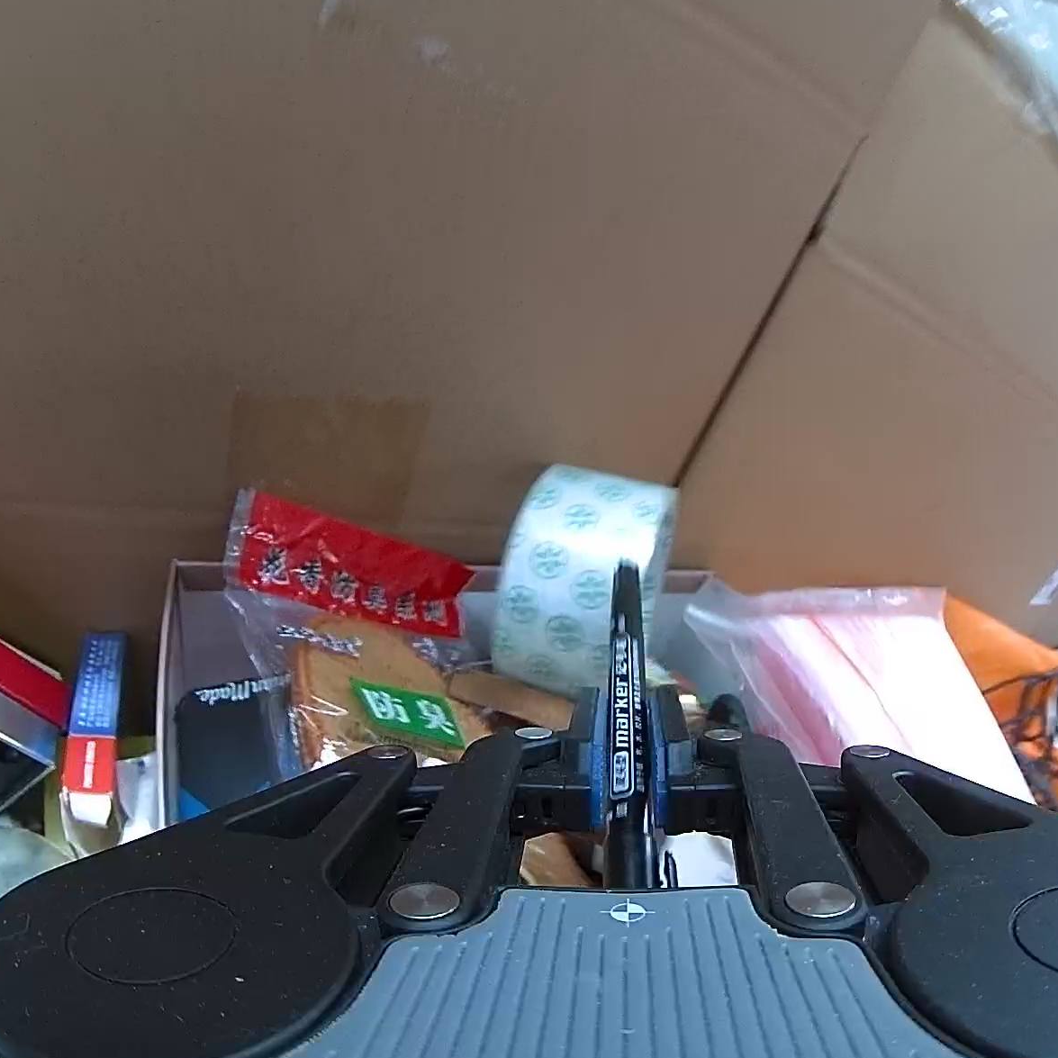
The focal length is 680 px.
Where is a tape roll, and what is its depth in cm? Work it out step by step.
Pixel: (583, 520)
Edges: (552, 690), (606, 475)
Size in pixels = sqrt((606 - 552)^2 + (690 - 475)^2) = 222 px
Physical size: about 7.7 cm
Depth = focal length * physical size / size in pixels = 680 * 7.7 / 222 = 23.6 cm
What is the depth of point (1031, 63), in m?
0.228
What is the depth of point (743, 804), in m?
0.086
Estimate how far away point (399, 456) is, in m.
0.235
